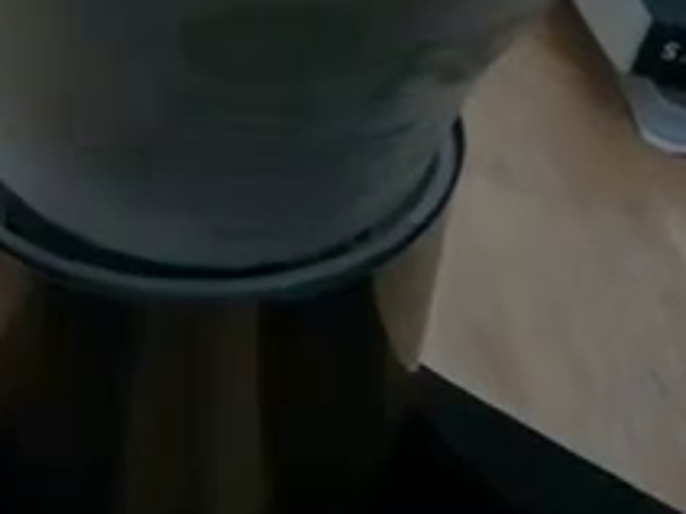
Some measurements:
> How far does the camera sit from the spot at pixel (486,92) (inches)?
~11.1 inches.
> Which is farther away in this picture, the spot at pixel (192,46) or the spot at pixel (357,360)?
The spot at pixel (357,360).
> Compute the depth of the spot at pixel (254,428) in camera coordinates. Measure in inches.
~3.0 inches.
> How far back from the lens is the spot at pixel (218,363) (inches)?
~2.8 inches.
